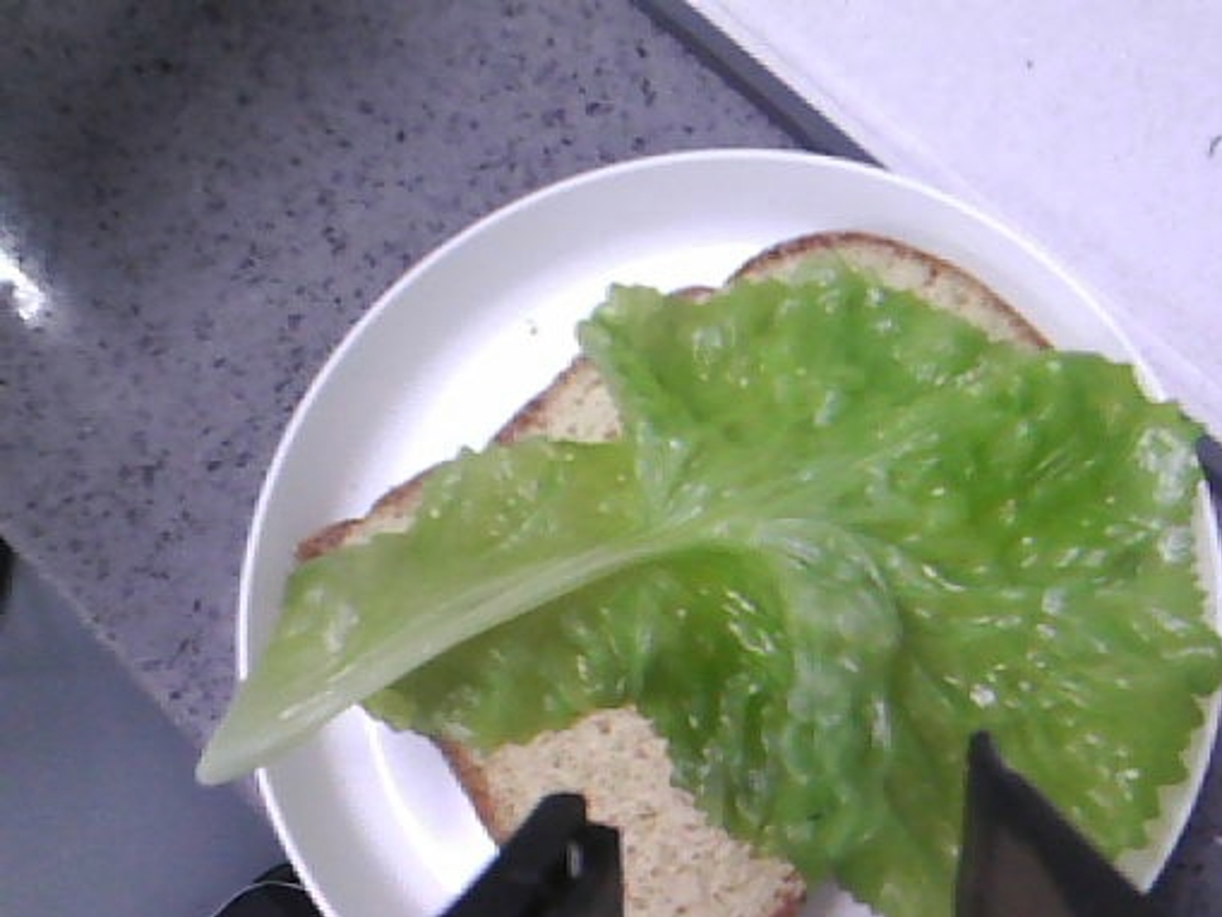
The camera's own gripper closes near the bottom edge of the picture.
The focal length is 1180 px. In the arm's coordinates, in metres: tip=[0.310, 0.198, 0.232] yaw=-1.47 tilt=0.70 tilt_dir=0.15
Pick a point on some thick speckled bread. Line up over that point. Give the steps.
Thick speckled bread: at (707, 906)
Where the gripper would land: (812, 915)
Error right in the picture ≈ -0.018 m
Error up in the picture ≈ 0.002 m
Picture right, in the arm's axes = (cos(yaw), sin(yaw)) = (cos(-1.47), sin(-1.47)) = (0.101, -0.995)
Picture up, in the arm's axes = (-sin(yaw), cos(yaw)) = (0.995, 0.101)
Move = error right × picture right + error up × picture up = -0.018 × (0.101, -0.995) + 0.002 × (0.995, 0.101) = (0.000, 0.018) m
Goal = tip + move = (0.310, 0.198) + (0.000, 0.018) = (0.310, 0.216) m
Distance to move = √(0.000² + 0.018²) = 0.018 m
Already lined up (within 0.02 m)? 0.018 < 0.02, so yes
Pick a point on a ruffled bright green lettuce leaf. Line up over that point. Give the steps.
Ruffled bright green lettuce leaf: at (877, 534)
Where the gripper would land: (812, 915)
Error right in the picture ≈ 0.014 m
Error up in the picture ≈ 0.061 m
Picture right, in the arm's axes = (cos(yaw), sin(yaw)) = (cos(-1.47), sin(-1.47)) = (0.101, -0.995)
Picture up, in the arm's axes = (-sin(yaw), cos(yaw)) = (0.995, 0.101)
Move = error right × picture right + error up × picture up = 0.014 × (0.101, -0.995) + 0.061 × (0.995, 0.101) = (0.062, -0.008) m
Goal = tip + move = (0.310, 0.198) + (0.062, -0.008) = (0.372, 0.190) m
Distance to move = √(0.062² + (-0.008)²) = 0.063 m
Already lined up (within 0.02 m)? 0.063 ≥ 0.02, so no
